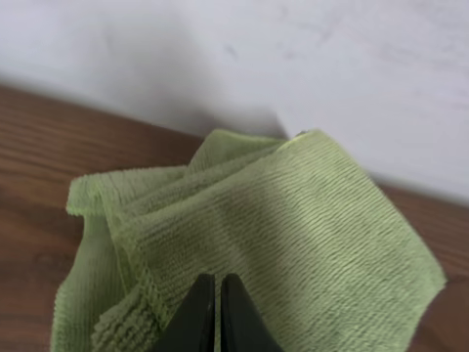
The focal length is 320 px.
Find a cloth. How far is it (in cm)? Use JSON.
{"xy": [271, 213], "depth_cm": 14.4}
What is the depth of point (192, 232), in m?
0.128
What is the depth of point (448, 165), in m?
0.294
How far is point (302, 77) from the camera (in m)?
0.238
